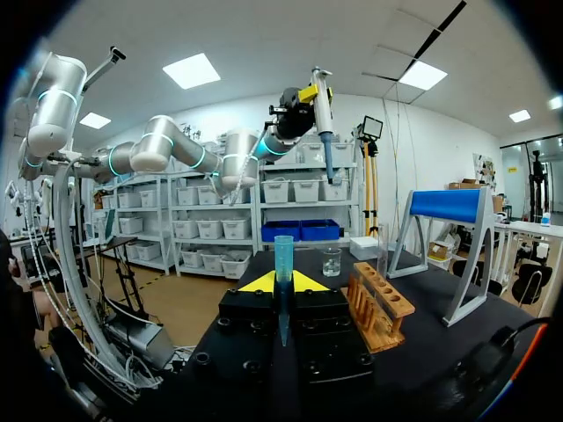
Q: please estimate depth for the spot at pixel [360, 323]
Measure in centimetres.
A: 28cm
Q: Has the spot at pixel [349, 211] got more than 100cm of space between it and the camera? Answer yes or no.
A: Yes
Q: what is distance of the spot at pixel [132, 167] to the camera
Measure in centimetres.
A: 44cm
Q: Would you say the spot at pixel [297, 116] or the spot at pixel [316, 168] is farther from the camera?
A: The spot at pixel [316, 168]
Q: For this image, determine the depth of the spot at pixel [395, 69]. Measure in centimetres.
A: 161cm
